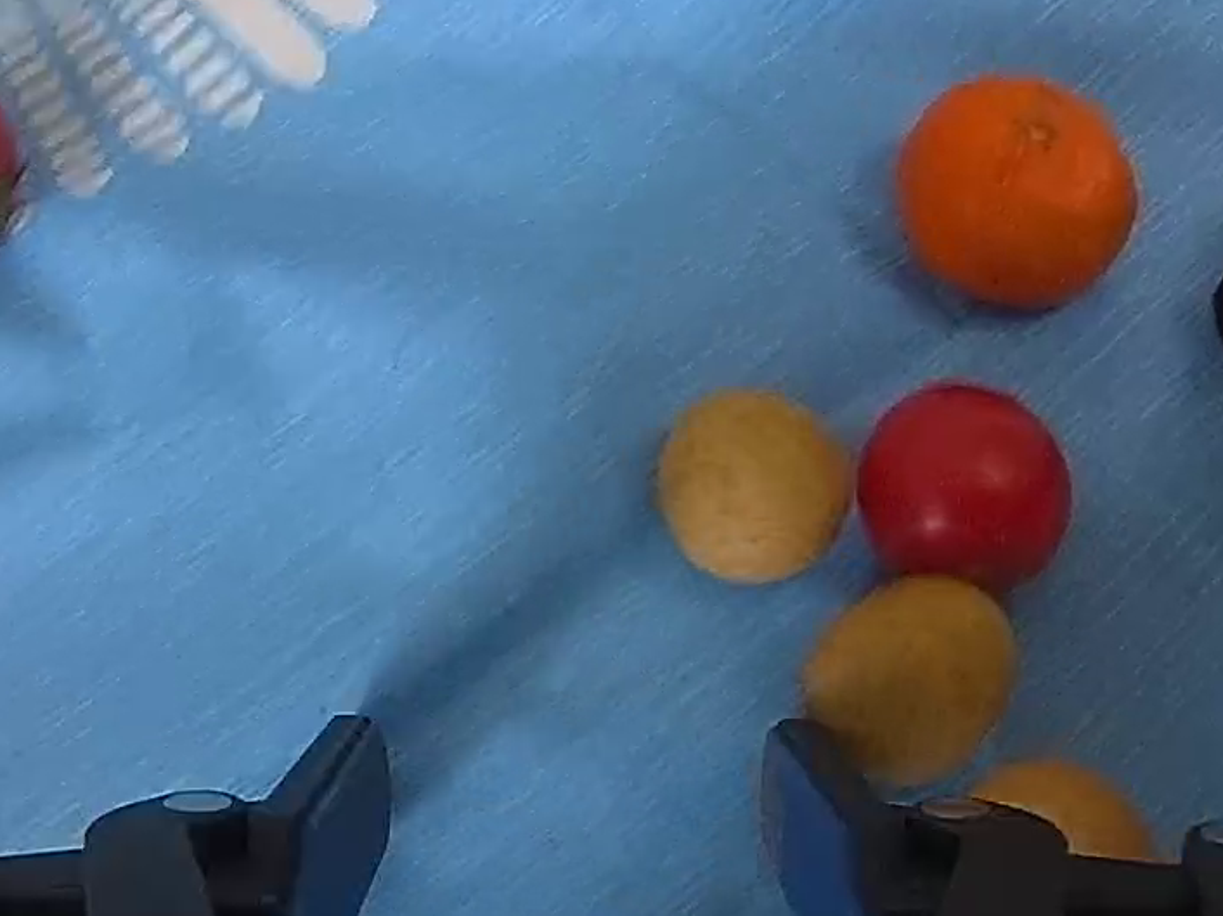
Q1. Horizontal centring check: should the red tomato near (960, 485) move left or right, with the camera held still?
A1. left

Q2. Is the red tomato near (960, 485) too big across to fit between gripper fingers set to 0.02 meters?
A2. yes

